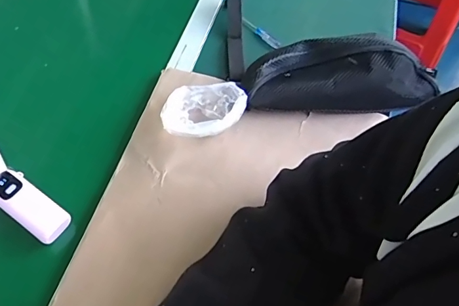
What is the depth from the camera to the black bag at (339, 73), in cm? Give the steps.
Edges: (240, 81), (435, 81)
Actual span parallel to the image plane ~ 27.8 cm
Apparent span = 435 - 240 = 195 px
Focal length ~ 420 px
Distance = focal length * actual span / apparent span = 420 * 27.8 / 195 = 59.9 cm
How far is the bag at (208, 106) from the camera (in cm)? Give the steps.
Edges: (159, 114), (246, 107)
Actual span parallel to the image plane ~ 11.8 cm
Apparent span = sqrt((246 - 159)**2 + (114 - 107)**2) = 87 px
Distance = focal length * actual span / apparent span = 420 * 11.8 / 87 = 57.0 cm
